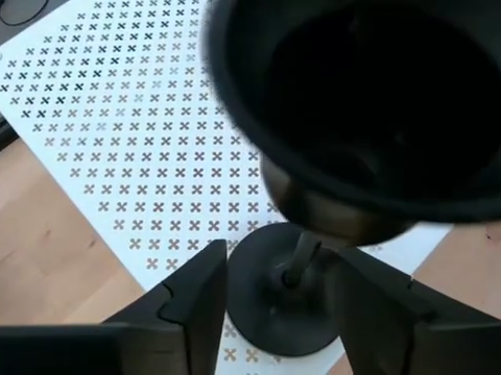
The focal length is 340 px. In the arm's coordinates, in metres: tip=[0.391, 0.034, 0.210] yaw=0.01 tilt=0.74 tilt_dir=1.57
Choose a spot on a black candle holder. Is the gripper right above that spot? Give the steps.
Black candle holder: pixel (284, 292)
Spot straight below the gripper: (260, 278)
Offset right in the picture ≈ 0.011 m
Offset up in the picture ≈ -0.006 m
Picture right, in the arm's axes = (cos(yaw), sin(yaw)) = (cos(0.01), sin(0.01)) = (1.000, 0.010)
Picture up, in the arm's axes = (-sin(yaw), cos(yaw)) = (-0.010, 1.000)
Move = offset right * picture right + offset up * picture up = 0.011 * (1.000, 0.010) + (-0.006) * (-0.010, 1.000) = (0.011, -0.006) m
Target = tip + move = (0.391, 0.034) + (0.011, -0.006) = (0.402, 0.028) m
Length of the move = sqrt(0.011^2 + (-0.006)^2) = 0.013 m
Lined up (within 0.02 m)? 0.013 < 0.02, so yes
